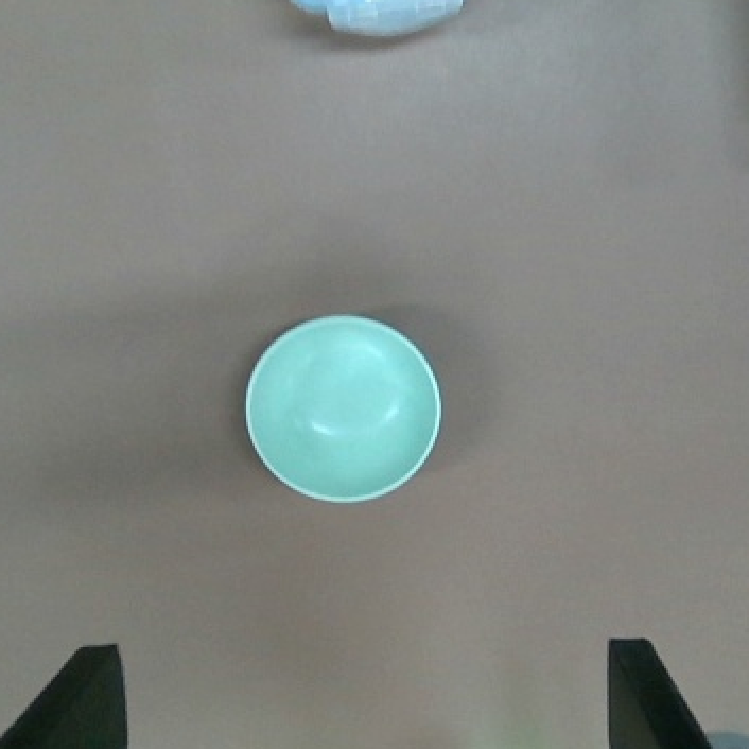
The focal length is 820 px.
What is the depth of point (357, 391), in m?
0.608
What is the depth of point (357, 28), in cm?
53.0
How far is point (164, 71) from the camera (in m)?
0.552
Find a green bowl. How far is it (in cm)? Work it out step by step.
Pixel: (342, 395)
Opposite edges: (247, 409), (440, 409)
Apparent span = 440 - 247 = 193 px
Real span ~ 13.8 cm
Distance from the camera = focal length * real span / apparent span = 820 * 13.8 / 193 = 58.6 cm
